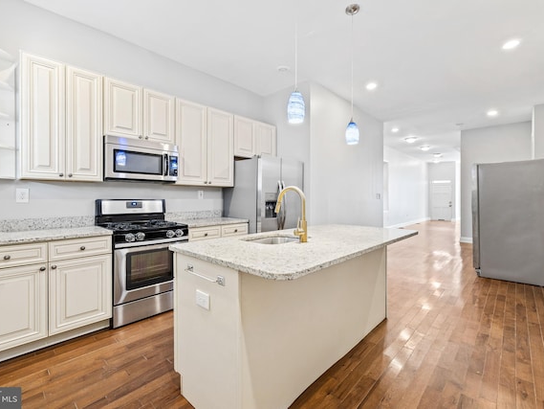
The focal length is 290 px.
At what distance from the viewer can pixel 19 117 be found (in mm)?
2296

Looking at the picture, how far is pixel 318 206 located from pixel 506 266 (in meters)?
2.70

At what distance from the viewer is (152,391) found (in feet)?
5.60

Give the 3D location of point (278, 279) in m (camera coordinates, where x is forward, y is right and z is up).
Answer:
(1.12, 0.02, -0.29)

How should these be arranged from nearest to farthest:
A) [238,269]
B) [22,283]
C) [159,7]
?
1. [238,269]
2. [22,283]
3. [159,7]

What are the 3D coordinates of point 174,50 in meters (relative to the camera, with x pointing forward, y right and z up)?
(3.28, -1.14, 1.79)

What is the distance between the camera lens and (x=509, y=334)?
2.52 meters

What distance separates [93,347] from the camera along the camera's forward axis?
2192mm

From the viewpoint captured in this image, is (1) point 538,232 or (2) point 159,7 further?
(1) point 538,232

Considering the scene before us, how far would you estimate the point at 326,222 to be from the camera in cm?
459

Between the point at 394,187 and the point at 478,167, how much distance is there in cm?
595

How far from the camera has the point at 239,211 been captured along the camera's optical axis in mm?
3843

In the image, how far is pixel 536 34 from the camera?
3.10m

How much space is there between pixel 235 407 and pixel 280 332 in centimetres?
40

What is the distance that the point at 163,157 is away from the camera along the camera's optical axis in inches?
122

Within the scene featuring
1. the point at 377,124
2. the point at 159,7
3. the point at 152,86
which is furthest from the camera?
the point at 377,124

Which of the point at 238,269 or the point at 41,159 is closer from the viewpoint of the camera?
the point at 238,269

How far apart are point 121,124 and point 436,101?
16.7 feet

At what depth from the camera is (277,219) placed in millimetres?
3770

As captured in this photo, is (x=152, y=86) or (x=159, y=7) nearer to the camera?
(x=159, y=7)

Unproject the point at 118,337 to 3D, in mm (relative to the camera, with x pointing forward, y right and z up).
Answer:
(2349, -1298, -1118)

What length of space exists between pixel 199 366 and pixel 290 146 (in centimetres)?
338

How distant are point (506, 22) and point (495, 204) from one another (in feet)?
7.78
